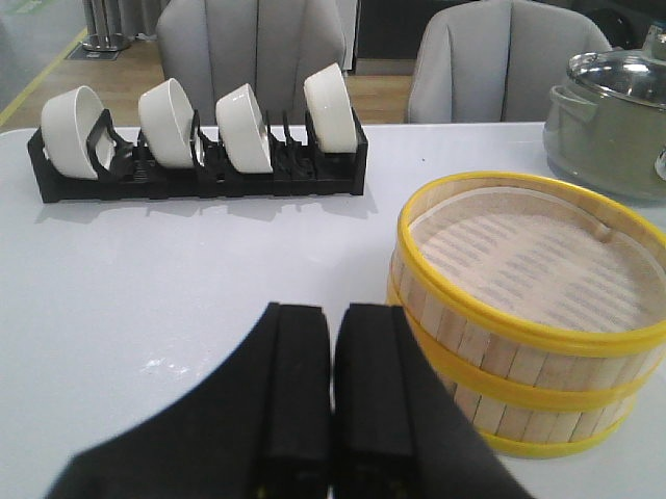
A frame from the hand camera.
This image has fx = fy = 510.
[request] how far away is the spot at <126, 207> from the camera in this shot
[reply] 63.8 cm
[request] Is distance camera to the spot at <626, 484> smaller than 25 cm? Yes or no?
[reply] No
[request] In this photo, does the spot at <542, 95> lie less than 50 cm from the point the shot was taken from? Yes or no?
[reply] No
